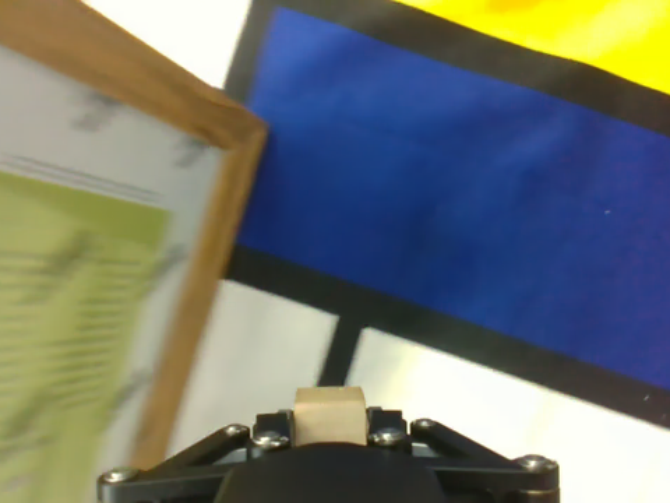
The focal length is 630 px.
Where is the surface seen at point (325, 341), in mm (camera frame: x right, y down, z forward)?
(-6, 61, 427)

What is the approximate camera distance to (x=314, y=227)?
0.42 metres

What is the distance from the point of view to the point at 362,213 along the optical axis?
0.42 m

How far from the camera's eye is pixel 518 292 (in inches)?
16.54

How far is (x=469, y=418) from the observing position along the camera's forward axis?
0.42m

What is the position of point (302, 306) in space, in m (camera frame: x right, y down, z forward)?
(-0.022, 0.037, 0.427)

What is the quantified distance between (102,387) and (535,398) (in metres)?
0.27

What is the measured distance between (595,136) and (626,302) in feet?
0.36

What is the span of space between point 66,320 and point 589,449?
0.34 metres

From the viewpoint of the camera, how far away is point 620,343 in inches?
16.48

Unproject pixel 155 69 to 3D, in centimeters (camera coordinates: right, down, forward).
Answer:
(-8.6, -8.7, 30.3)

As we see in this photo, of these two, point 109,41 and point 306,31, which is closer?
point 109,41

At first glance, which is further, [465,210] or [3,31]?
[465,210]

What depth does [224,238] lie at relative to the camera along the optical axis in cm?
41.5

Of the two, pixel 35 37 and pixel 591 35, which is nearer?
pixel 35 37

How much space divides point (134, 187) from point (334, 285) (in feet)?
0.50

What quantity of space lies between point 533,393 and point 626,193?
145 mm

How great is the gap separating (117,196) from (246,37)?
0.16 metres

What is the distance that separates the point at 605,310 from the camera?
0.42 meters

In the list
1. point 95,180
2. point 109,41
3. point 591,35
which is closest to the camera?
point 109,41

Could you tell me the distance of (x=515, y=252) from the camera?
41.9 cm

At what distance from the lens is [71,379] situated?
332mm

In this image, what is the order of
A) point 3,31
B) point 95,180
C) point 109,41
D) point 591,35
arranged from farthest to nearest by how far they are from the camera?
point 591,35 > point 95,180 > point 109,41 > point 3,31
